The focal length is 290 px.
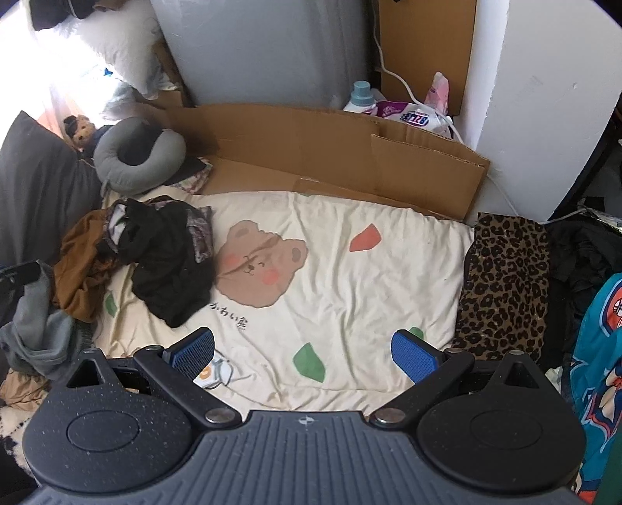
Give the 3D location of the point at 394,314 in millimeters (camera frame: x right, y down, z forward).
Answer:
(172, 99, 553)

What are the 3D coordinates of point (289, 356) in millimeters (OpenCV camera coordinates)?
(-38, 179, 546)

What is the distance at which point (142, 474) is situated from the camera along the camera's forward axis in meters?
0.03

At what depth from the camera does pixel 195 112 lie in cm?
70.7

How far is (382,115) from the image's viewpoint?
55.3cm

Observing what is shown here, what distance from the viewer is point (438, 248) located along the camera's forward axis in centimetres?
59.0

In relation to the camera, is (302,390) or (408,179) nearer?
(302,390)

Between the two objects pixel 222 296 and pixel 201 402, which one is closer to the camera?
pixel 201 402

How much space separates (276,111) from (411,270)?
477mm

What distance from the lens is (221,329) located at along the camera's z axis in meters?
0.59

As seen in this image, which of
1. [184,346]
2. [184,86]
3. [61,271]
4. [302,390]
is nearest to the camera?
[184,346]

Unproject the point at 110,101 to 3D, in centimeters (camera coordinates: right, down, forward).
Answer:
(-58.9, -48.6, 60.6)

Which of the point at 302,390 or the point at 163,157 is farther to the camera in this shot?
the point at 163,157

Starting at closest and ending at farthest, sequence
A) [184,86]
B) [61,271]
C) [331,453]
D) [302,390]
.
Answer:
1. [331,453]
2. [302,390]
3. [61,271]
4. [184,86]

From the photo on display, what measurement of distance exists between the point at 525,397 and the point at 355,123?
59.3 cm

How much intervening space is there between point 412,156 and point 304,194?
30.4cm

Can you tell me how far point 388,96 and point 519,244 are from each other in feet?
1.64

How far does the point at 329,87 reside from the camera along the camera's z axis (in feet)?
1.88

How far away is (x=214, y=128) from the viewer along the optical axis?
75.3 cm

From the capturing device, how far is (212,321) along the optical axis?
601 millimetres

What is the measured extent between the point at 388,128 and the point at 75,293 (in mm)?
828

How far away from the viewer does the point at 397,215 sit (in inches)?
25.51

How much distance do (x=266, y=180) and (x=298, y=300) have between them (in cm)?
37.9
